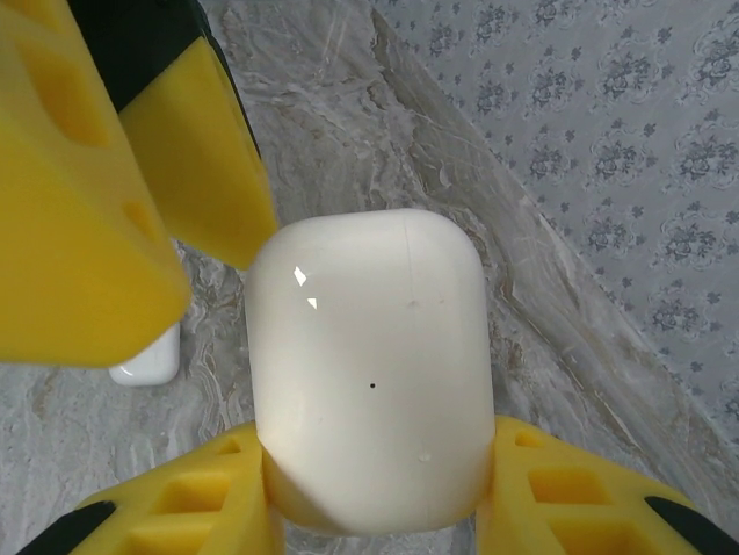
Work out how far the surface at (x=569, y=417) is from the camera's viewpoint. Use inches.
17 in.
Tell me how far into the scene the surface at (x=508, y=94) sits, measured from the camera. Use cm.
57 cm.
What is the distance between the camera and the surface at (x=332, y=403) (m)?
0.07 m.
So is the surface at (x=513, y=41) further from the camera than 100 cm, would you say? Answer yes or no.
No.
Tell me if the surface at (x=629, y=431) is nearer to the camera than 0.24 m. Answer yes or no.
No.
